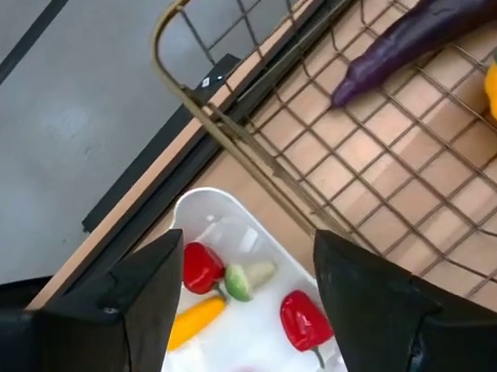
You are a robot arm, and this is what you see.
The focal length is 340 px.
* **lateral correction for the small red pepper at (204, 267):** left
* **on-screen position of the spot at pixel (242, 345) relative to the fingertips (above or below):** below
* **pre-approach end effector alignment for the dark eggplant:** right 13.2 centimeters / up 8.4 centimeters
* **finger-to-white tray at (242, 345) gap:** 16.7 centimeters
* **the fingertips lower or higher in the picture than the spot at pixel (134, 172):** lower
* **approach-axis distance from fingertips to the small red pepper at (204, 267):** 10.9 centimeters
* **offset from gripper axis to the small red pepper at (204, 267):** left 2.2 centimeters / down 8.0 centimeters
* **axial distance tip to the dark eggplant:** 14.0 centimeters
